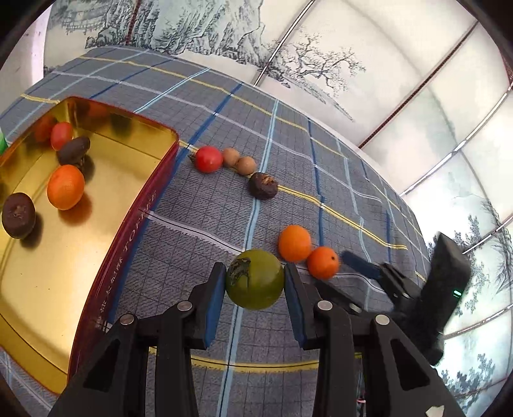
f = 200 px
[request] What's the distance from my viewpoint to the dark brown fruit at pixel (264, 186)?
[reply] 23.0 centimeters.
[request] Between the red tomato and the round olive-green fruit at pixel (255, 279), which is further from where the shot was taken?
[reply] The red tomato.
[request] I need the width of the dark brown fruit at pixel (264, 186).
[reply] 3.8 centimeters.
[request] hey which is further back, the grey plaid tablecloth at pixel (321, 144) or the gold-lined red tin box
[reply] The grey plaid tablecloth.
